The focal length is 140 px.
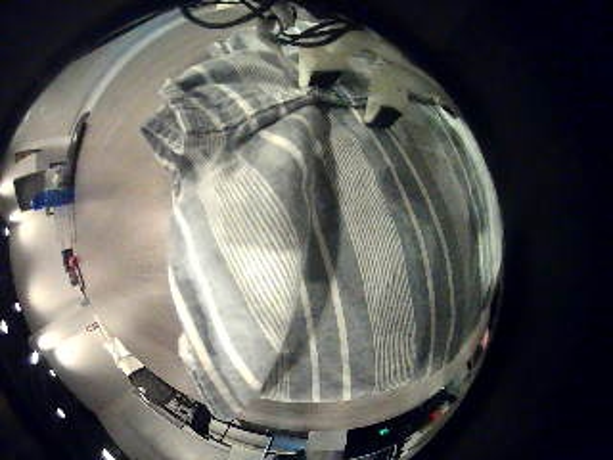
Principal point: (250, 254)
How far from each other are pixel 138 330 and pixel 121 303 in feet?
0.187

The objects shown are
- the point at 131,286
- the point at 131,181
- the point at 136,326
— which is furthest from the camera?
the point at 136,326

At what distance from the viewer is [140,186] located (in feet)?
0.341

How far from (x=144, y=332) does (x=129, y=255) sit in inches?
5.26

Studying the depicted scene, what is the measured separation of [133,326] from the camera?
19.8cm

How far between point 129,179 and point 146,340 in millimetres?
242

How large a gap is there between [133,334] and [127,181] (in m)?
0.284

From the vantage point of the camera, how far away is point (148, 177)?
98 mm

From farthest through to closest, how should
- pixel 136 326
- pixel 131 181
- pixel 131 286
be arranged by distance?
pixel 136 326 > pixel 131 286 > pixel 131 181

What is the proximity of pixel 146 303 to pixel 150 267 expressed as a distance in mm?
60

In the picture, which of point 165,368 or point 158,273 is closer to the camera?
point 158,273

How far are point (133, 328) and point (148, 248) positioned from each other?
210mm

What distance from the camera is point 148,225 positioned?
10.9 cm

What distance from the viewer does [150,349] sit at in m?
0.195

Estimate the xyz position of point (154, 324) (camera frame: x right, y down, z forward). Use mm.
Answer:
(-124, 91, 153)

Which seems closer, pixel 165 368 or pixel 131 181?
pixel 131 181

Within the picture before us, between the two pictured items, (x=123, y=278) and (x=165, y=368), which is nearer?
(x=123, y=278)

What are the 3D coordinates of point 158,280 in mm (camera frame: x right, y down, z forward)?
(-88, 25, 122)

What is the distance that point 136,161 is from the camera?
0.101 m

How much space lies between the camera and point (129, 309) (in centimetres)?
18.0

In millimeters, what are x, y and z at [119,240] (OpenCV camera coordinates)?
(-163, -18, 140)

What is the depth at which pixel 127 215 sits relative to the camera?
12.1 centimetres

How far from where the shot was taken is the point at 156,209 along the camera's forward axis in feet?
0.333
